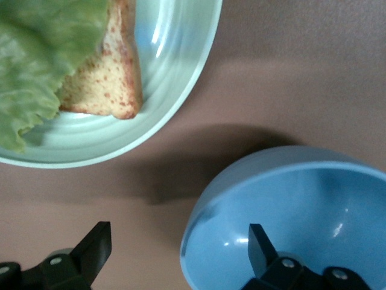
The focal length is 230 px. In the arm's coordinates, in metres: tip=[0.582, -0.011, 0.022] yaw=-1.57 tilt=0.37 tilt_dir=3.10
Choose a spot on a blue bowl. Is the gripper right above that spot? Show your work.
Blue bowl: pixel (313, 206)
Spot straight below the gripper: (182, 208)
Gap right in the picture ≈ 0.100 m
Gap up in the picture ≈ 0.009 m
Picture right, in the arm's axes = (cos(yaw), sin(yaw)) = (cos(-1.57), sin(-1.57)) = (0.001, -1.000)
Picture up, in the arm's axes = (-sin(yaw), cos(yaw)) = (1.000, 0.001)
Move = gap right * picture right + gap up * picture up = 0.100 * (0.001, -1.000) + 0.009 * (1.000, 0.001) = (0.009, -0.100) m
Target = tip + move = (0.582, -0.011) + (0.009, -0.100) = (0.591, -0.111) m
Length of the move = sqrt(0.009^2 + (-0.100)^2) = 0.100 m
Lined up (within 0.02 m)? 0.100 >= 0.02, so no
